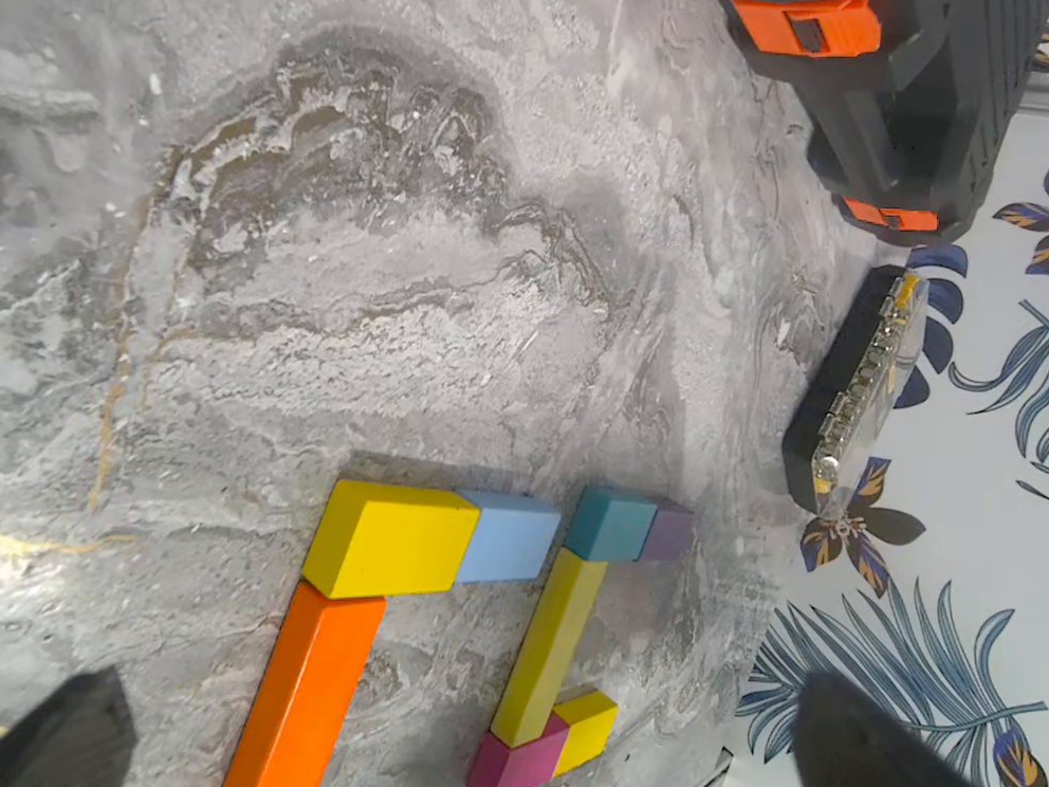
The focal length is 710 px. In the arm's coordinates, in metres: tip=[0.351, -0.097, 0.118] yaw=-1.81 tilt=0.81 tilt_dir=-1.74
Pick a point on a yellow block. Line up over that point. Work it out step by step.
Yellow block: pixel (387, 540)
Spot straight below the gripper: (124, 415)
Gap right in the picture ≈ 0.062 m
Gap up in the picture ≈ -0.064 m
Picture right, in the arm's axes = (cos(yaw), sin(yaw)) = (cos(-1.81), sin(-1.81)) = (-0.237, -0.972)
Picture up, in the arm's axes = (-sin(yaw), cos(yaw)) = (0.972, -0.237)
Move = gap right * picture right + gap up * picture up = 0.062 * (-0.237, -0.972) + (-0.064) * (0.972, -0.237) = (-0.077, -0.045) m
Target = tip + move = (0.351, -0.097) + (-0.077, -0.045) = (0.274, -0.142) m
Distance to move = sqrt((-0.077)^2 + (-0.045)^2) = 0.089 m
Lined up already (within 0.02 m)? 0.089 >= 0.02, so no
